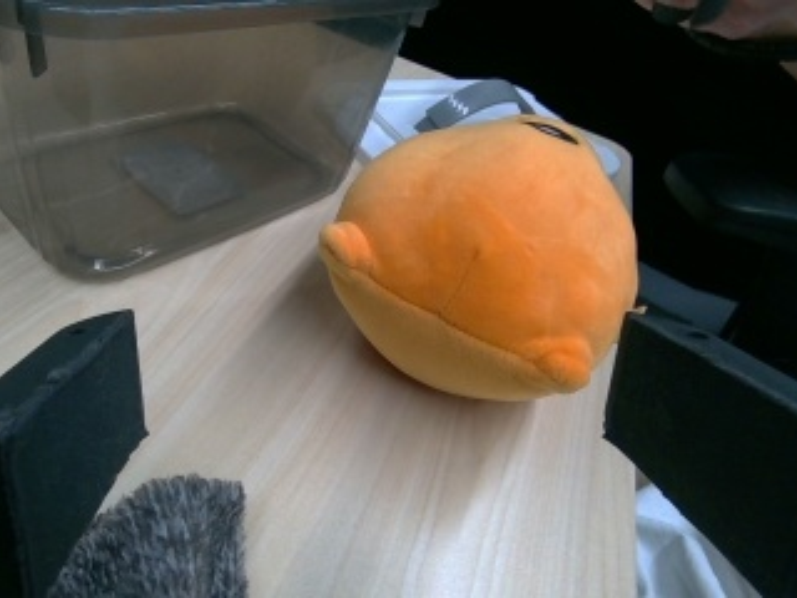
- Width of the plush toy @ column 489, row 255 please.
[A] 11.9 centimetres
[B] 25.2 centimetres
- A
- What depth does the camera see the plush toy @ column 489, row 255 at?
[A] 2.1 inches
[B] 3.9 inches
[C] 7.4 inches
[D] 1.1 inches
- C
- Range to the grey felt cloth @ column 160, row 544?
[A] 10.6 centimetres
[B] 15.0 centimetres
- B
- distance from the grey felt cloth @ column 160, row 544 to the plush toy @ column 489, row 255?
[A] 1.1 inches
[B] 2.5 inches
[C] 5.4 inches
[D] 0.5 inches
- C
